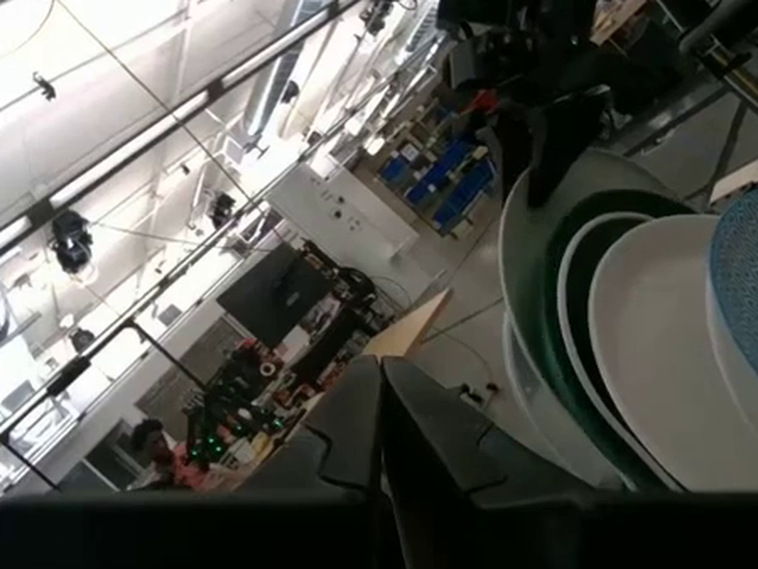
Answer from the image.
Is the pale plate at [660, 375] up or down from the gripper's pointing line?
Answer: down
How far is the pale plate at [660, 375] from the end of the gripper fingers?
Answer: 0.313 meters
